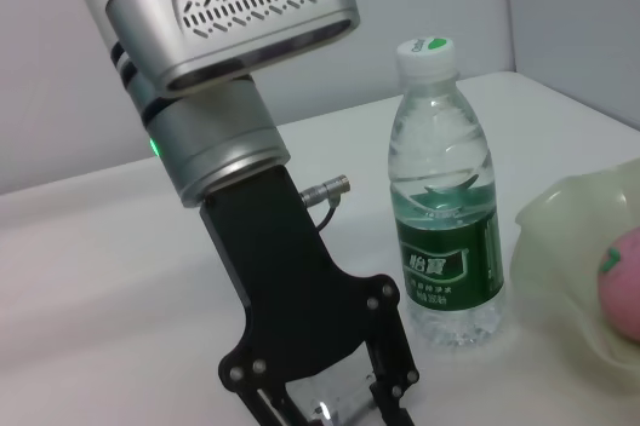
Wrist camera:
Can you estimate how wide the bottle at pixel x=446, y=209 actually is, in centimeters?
About 5.9 centimeters, judging by the image.
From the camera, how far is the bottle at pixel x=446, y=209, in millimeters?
394 millimeters, roughly.
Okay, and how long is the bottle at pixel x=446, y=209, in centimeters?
My estimate is 17.9 centimeters.
